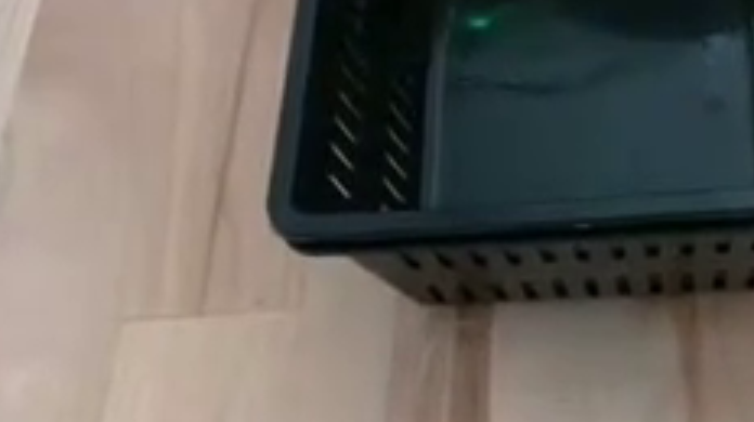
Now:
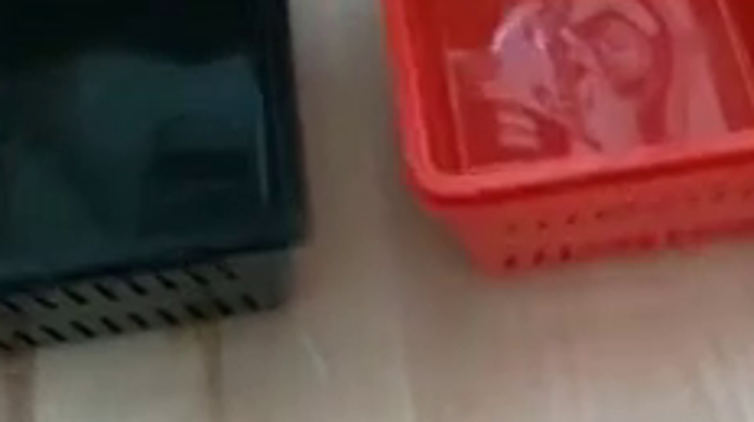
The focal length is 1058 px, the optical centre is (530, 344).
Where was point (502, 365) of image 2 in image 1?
out of view
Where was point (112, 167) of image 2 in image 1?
[583, 112]
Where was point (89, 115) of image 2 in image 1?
[559, 53]
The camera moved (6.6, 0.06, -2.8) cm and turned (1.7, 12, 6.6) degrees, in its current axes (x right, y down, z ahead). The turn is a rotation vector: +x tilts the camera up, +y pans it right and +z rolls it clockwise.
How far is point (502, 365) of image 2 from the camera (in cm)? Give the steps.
Match in image 1: out of view, so can't triangulate
Depth by eye ≈ 26.6 cm
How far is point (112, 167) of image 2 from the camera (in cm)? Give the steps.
Match in image 1: (583, 112)
Lens distortion: small
Corrected for the turn = (583, 112) rotated by (-1.7, -12, -6.6) degrees = (335, 150)
Parallax in x = 335 − 112 = 223 px
Pixels from centre = 335 − 530 = -195 px
Depth = (focal length × move right − pixels from centre × move ahead) / parallax = (1058 × 6.6 − (-195) × (-2.8)) / 223 = (6982.8 − 546) / 223 = 6436.8 / 223 = 28.9 cm
